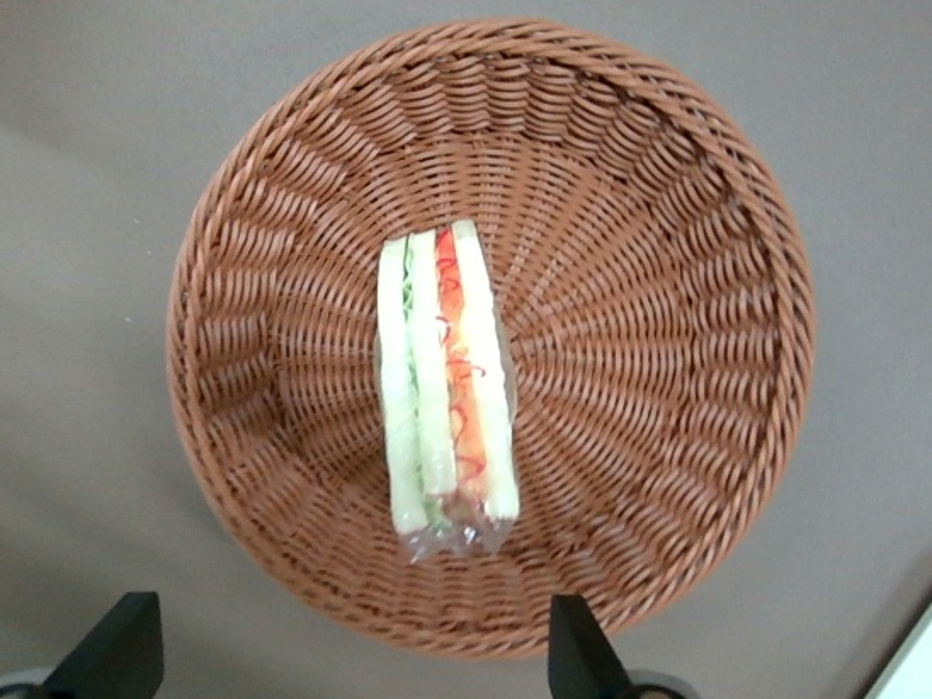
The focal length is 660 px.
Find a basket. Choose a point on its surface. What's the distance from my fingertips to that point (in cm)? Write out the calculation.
Where the fingertips would meet: at (360, 604), depth ≈ 16.3 cm
Basket: at (660, 315), depth ≈ 32.9 cm
Forward = object depth − fingertip depth = 32.9 − 16.3 = 16.6 cm
Right of the fingertips ≈ 13.8 cm
Down from the fingertips ≈ -9.1 cm
Total distance = √(forward² + right² + down²) = √(16.6² + 13.8² + (-9.1)²) = 23.4 cm
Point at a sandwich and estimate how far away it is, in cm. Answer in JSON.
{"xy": [444, 393], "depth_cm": 25.4}
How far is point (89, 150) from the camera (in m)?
0.344
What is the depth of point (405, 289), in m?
0.283
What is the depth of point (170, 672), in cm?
39.5
